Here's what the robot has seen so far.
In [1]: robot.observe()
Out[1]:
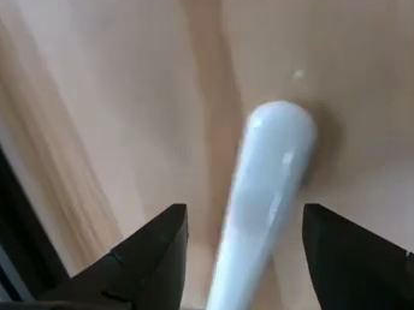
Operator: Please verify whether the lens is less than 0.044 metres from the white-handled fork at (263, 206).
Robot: no
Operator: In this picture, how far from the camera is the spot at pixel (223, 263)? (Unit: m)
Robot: 0.123
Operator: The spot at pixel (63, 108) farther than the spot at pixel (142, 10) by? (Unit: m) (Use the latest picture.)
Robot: 0.024
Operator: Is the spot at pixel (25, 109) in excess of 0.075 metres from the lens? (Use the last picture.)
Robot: yes
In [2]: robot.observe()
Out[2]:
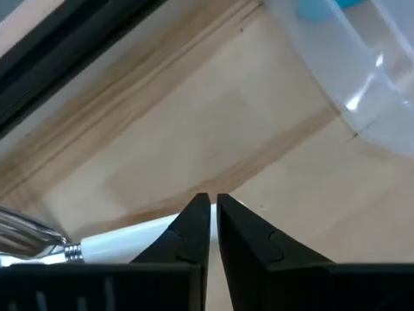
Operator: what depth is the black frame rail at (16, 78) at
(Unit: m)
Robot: 0.120
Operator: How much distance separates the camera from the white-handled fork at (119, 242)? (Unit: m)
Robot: 0.133
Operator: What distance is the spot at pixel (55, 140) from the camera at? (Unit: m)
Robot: 0.134
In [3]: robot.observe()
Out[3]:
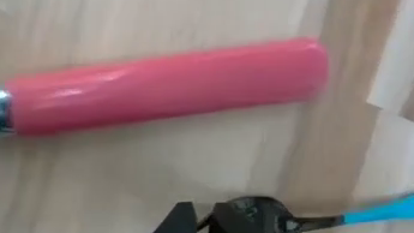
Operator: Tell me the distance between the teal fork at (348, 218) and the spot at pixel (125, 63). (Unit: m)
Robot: 0.109
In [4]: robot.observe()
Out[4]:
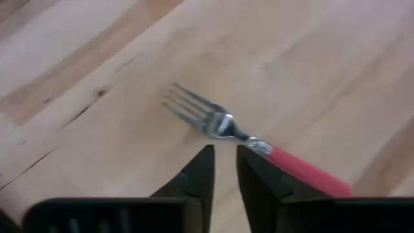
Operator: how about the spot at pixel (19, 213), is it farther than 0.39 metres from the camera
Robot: no
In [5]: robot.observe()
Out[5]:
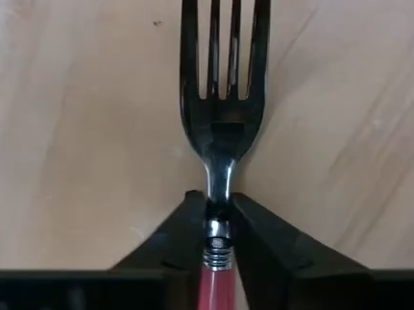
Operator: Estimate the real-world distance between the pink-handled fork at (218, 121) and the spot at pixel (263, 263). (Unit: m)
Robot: 0.038
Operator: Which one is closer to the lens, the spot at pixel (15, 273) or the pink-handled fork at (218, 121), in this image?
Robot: spot at pixel (15, 273)
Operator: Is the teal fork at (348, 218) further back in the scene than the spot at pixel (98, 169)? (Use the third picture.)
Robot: yes
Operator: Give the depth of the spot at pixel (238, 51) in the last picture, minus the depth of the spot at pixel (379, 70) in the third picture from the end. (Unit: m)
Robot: -0.063
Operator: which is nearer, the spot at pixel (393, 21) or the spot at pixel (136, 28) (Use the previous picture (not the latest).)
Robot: spot at pixel (136, 28)
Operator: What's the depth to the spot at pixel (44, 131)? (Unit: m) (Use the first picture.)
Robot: 0.127
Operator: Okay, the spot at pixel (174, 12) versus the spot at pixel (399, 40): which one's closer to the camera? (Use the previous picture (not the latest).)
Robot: spot at pixel (174, 12)
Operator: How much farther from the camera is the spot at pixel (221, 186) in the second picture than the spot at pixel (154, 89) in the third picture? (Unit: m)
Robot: 0.041
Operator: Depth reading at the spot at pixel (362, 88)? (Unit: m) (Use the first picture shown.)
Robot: 0.089
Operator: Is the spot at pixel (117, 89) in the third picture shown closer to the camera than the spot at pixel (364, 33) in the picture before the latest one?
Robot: yes
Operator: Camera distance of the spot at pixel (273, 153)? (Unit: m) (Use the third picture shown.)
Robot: 0.128
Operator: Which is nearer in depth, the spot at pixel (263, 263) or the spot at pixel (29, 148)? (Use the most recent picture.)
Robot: spot at pixel (263, 263)
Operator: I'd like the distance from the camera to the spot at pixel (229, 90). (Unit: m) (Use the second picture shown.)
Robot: 0.132
